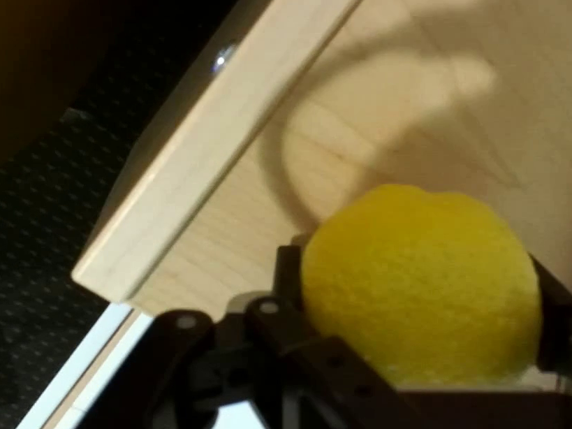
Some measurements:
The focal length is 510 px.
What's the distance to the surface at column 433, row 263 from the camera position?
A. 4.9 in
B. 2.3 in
A
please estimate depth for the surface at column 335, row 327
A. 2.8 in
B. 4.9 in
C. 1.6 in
B
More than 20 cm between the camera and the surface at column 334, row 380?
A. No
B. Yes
A
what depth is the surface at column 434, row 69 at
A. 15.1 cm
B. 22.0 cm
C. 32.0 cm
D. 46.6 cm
A
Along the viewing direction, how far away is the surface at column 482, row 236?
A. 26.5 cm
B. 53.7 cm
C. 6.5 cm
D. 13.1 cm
D
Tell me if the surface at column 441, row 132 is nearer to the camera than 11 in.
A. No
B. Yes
B
